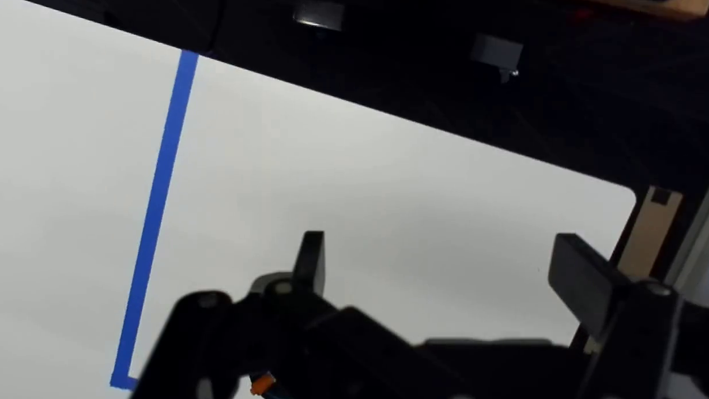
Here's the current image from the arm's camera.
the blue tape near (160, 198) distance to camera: 23.4 inches
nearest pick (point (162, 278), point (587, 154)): point (162, 278)
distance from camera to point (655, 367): 3.2 inches
